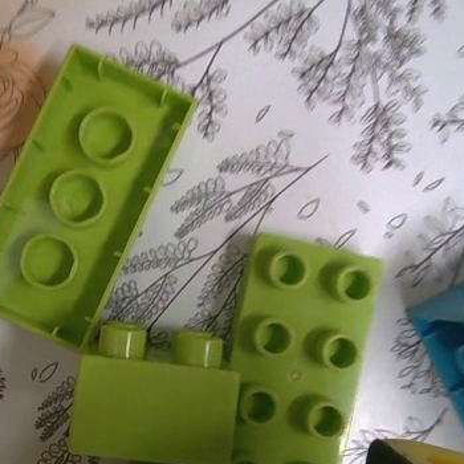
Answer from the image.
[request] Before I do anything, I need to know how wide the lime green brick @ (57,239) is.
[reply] 3.1 centimetres
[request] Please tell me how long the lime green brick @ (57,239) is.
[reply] 6.3 centimetres
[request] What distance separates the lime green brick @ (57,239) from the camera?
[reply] 11.7 centimetres
